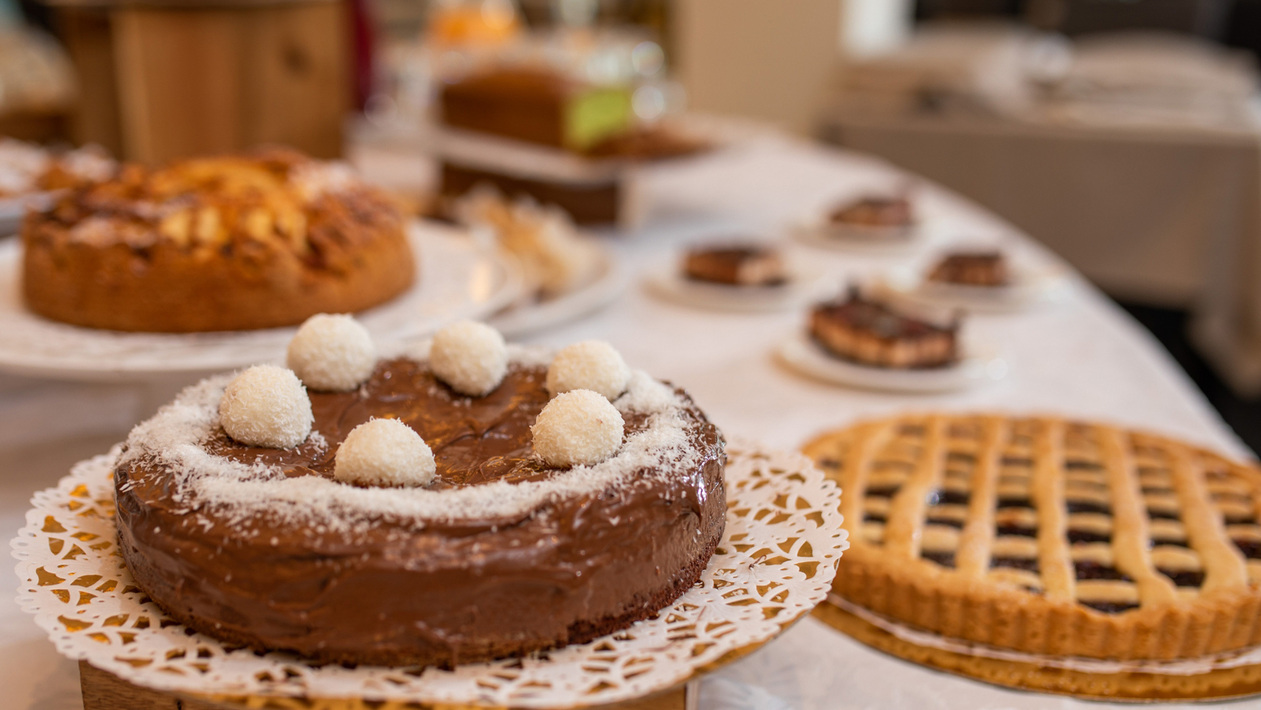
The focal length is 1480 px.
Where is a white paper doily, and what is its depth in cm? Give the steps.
Position in the image: (597, 671)
Edge pixels: (23, 608), (830, 589)
Size in the image = sqrt((830 - 23)^2 + (608 - 589)^2) = 807 px
Actual size: about 36.3 cm
Depth = focal length * actual size / size in the image = 1480 * 36.3 / 807 = 66.6 cm
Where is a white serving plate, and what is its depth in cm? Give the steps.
Position in the image: (893, 378)
Edge pixels: (779, 357), (1004, 375)
Size in the image = sqrt((1004 - 779)^2 + (375 - 357)^2) = 226 px
Actual size: about 15.9 cm
Depth = focal length * actual size / size in the image = 1480 * 15.9 / 226 = 104.1 cm
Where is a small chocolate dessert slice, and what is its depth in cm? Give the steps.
Position in the image: (882, 335)
Edge pixels: (810, 320), (957, 352)
Size in the image = sqrt((957 - 810)^2 + (352 - 320)^2) = 150 px
Actual size: about 10.7 cm
Depth = focal length * actual size / size in the image = 1480 * 10.7 / 150 = 105.6 cm
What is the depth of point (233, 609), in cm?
65.7
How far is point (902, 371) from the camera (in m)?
1.042
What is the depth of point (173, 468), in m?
0.687
